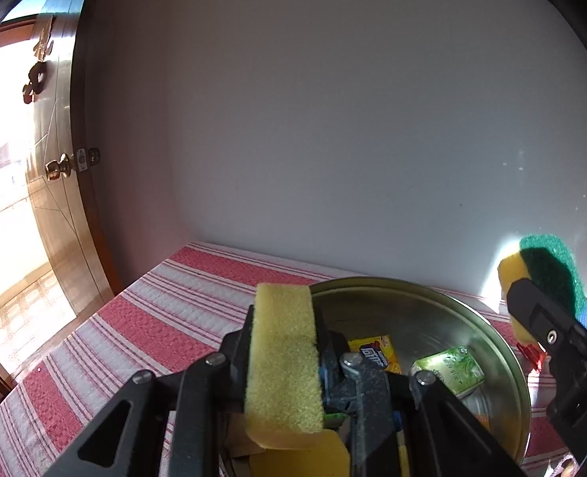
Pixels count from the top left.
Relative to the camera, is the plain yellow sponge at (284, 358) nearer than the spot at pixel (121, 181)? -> yes
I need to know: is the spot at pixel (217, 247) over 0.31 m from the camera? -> yes
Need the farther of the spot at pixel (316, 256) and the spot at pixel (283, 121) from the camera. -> the spot at pixel (316, 256)
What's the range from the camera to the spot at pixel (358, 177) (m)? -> ~0.336 m
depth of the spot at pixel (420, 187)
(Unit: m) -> ~0.307 m
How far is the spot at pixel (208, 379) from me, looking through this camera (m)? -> ~0.067 m
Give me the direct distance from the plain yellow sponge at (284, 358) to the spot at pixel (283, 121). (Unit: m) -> ~0.336 m
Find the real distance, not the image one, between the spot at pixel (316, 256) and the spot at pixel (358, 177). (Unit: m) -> ~0.153 m
